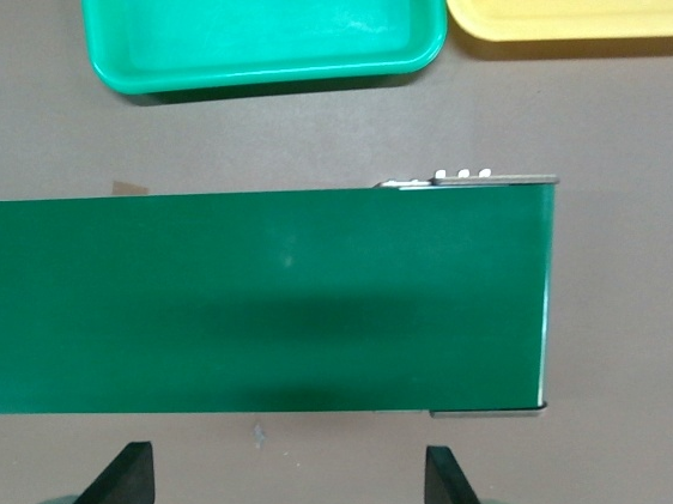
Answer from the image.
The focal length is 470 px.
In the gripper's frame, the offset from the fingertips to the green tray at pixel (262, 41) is 3 cm to the left, 22 cm up and 21 cm forward.
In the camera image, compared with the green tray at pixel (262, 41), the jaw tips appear lower.
